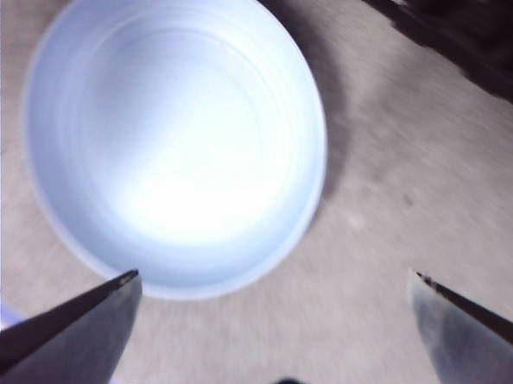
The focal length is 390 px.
Compared with the fingertips, the blue plate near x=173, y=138 sits off to the side by 2.9 in to the left.
In camera coordinates, the blue plate has a depth of 10.5 in.
